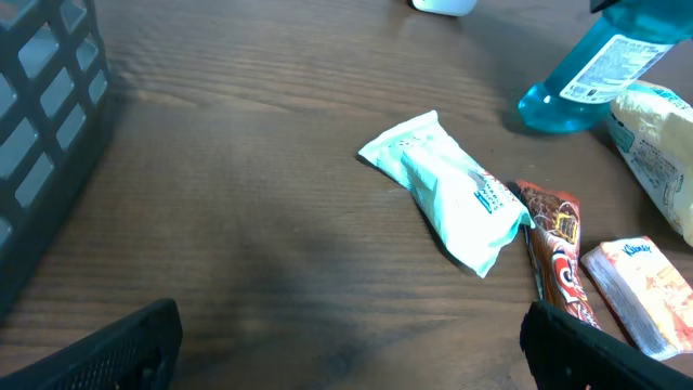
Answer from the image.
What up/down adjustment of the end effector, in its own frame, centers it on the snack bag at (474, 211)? In the tool frame, the vertical correction needed to align with the snack bag at (474, 211) is 1.5 in down.
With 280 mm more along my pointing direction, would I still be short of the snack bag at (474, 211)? no
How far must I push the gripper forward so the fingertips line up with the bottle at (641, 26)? The along-axis distance from the fingertips to the bottle at (641, 26) works out to 7.2 in.
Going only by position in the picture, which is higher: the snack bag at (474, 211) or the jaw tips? The snack bag at (474, 211) is higher in the picture.
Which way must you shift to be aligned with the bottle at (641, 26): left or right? For alignment with the bottle at (641, 26), the direction of travel is right.
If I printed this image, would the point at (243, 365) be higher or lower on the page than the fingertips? The point at (243, 365) is lower in the image.
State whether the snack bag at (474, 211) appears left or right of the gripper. The snack bag at (474, 211) is positioned to the gripper's right.
